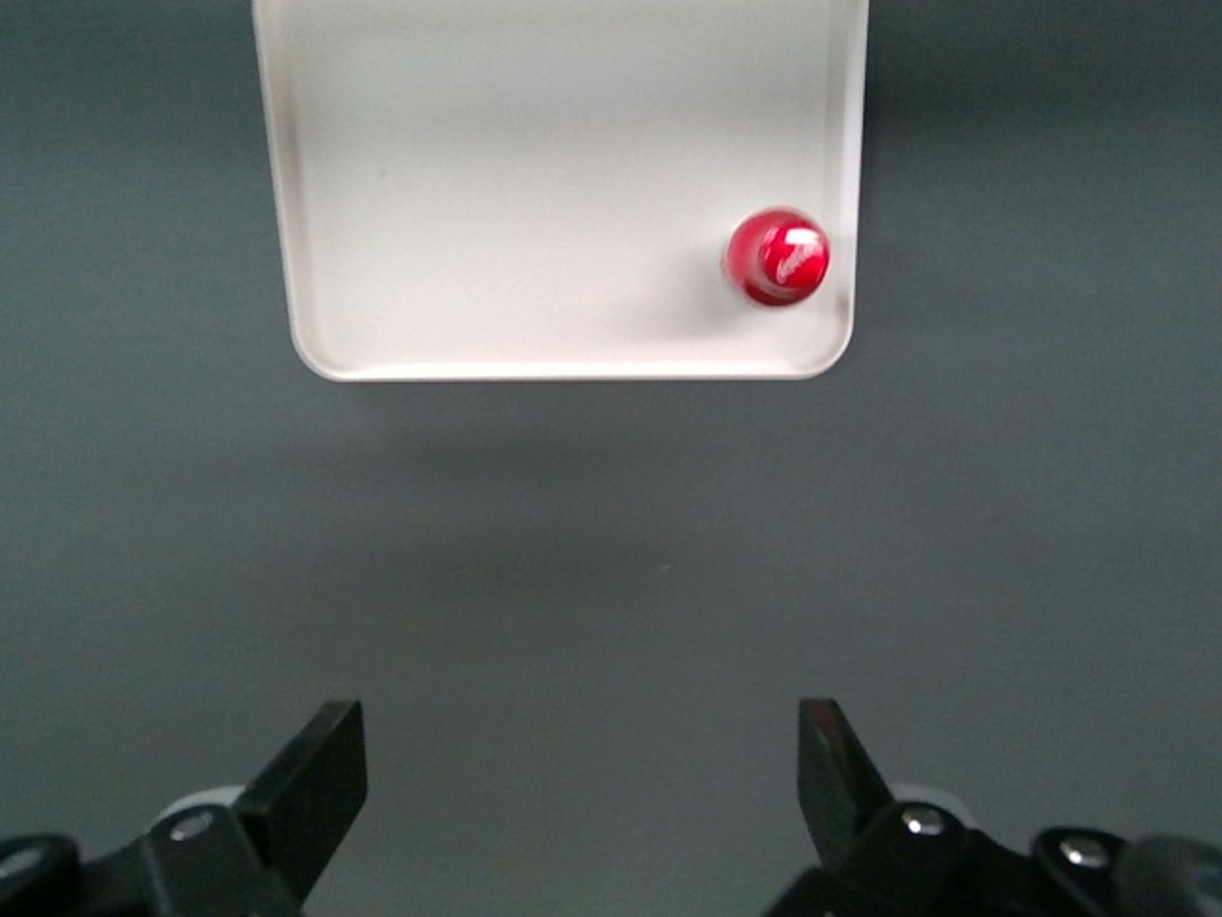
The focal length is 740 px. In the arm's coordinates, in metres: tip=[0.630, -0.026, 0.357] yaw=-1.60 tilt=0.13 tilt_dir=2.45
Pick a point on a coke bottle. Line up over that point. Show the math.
Coke bottle: pixel (779, 256)
Going straight down, the gripper lands at: (649, 415)
Gap right in the picture: about 0.064 m
Gap up in the picture: about 0.099 m
Picture right, in the arm's axes = (cos(yaw), sin(yaw)) = (cos(-1.60), sin(-1.60)) = (-0.029, -1.000)
Picture up, in the arm's axes = (-sin(yaw), cos(yaw)) = (1.000, -0.029)
Move = gap right * picture right + gap up * picture up = 0.064 * (-0.029, -1.000) + 0.099 * (1.000, -0.029) = (0.097, -0.067) m
New position = tip + move = (0.630, -0.026) + (0.097, -0.067) = (0.727, -0.093) m
Length of the move = sqrt(0.097^2 + (-0.067)^2) = 0.118 m
Lined up to begin with (within 0.02 m)? 0.118 >= 0.02, so no
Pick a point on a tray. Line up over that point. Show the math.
Tray: pixel (327, 354)
Going straight down, the gripper lands at: (649, 415)
Gap right in the picture: about -0.225 m
Gap up in the picture: about 0.047 m
Picture right, in the arm's axes = (cos(yaw), sin(yaw)) = (cos(-1.60), sin(-1.60)) = (-0.029, -1.000)
Picture up, in the arm's axes = (-sin(yaw), cos(yaw)) = (1.000, -0.029)
Move = gap right * picture right + gap up * picture up = -0.225 * (-0.029, -1.000) + 0.047 * (1.000, -0.029) = (0.054, 0.224) m
New position = tip + move = (0.630, -0.026) + (0.054, 0.224) = (0.684, 0.198) m
Length of the move = sqrt(0.054^2 + 0.224^2) = 0.230 m
Lined up to begin with (within 0.02 m)? 0.230 >= 0.02, so no
